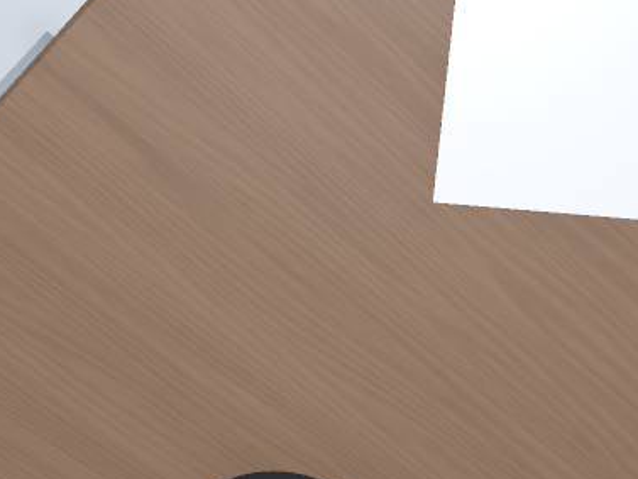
[request] the depth at pixel (593, 161)?
[reply] Pixel (593, 161) sits 0.393 metres from the camera.
[request] Depth reading at the tile located at (589, 77)?
[reply] The camera sees the tile located at (589, 77) at a depth of 0.375 metres.
[request] Pixel (535, 293) is how far from the camera?
[reply] The z-distance from the camera to pixel (535, 293) is 0.433 metres.
[request] Are the camera and pixel (247, 310) less than 0.7 metres apart?
[reply] Yes
[request] Please report the distance between the lens and pixel (407, 175).
[reply] By my estimate, pixel (407, 175) is 0.409 metres from the camera.
[request] the depth at pixel (635, 51)?
[reply] Pixel (635, 51) lies at roughly 0.368 metres from the camera.
[request] For this image, determine the depth of pixel (417, 143).
[reply] Pixel (417, 143) appears at a camera distance of 0.401 metres.
